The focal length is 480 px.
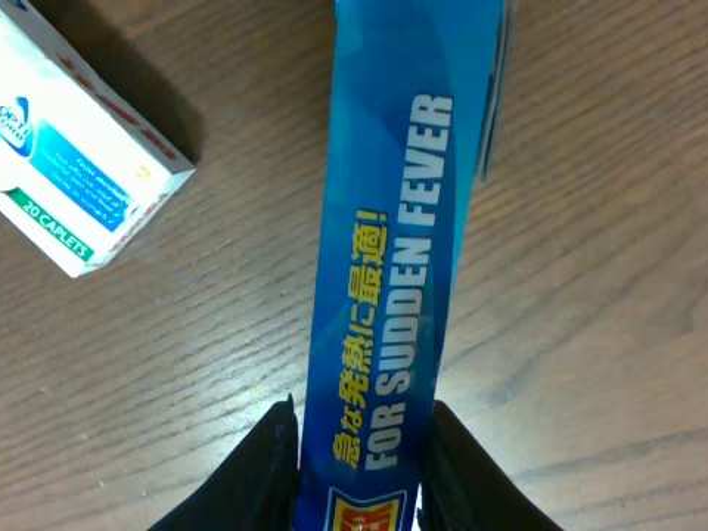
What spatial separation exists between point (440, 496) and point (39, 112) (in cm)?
14.9

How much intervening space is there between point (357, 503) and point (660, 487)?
192 millimetres

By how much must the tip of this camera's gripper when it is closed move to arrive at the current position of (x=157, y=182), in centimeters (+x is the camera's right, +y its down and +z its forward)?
(-6.1, -6.0, 5.2)

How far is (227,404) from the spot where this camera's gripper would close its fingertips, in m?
0.114

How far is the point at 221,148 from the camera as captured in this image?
17.1 cm

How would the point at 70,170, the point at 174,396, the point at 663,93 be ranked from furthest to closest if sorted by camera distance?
1. the point at 174,396
2. the point at 663,93
3. the point at 70,170

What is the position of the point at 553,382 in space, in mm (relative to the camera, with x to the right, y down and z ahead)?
(80, 47, 191)

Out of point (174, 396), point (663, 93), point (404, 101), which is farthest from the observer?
point (174, 396)

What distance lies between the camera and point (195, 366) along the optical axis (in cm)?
19.0

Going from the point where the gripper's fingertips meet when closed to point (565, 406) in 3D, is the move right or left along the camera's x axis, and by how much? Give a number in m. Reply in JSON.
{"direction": "right", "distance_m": 0.086}

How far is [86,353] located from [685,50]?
24.7 cm

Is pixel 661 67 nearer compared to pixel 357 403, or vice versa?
pixel 357 403

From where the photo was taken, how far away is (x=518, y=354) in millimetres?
189

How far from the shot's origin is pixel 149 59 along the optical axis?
0.164m

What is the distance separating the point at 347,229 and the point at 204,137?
11.8cm

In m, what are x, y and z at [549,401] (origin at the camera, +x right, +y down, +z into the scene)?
(0.080, 0.056, 0.193)

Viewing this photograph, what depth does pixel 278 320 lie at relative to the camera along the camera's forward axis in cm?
18.6

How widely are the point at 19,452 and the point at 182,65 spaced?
0.171 metres

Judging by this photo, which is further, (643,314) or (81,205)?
(643,314)

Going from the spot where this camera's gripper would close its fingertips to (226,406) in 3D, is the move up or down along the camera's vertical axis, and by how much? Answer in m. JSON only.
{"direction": "down", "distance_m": 0.023}

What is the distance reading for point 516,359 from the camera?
0.189 meters

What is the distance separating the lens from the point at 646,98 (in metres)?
0.166

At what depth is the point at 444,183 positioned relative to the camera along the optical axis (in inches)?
2.78

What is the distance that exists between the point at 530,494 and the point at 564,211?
0.122 metres

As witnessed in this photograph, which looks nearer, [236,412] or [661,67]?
[661,67]

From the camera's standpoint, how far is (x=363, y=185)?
0.070 meters

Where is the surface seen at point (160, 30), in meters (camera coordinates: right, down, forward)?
(-0.066, -0.080, 0.162)
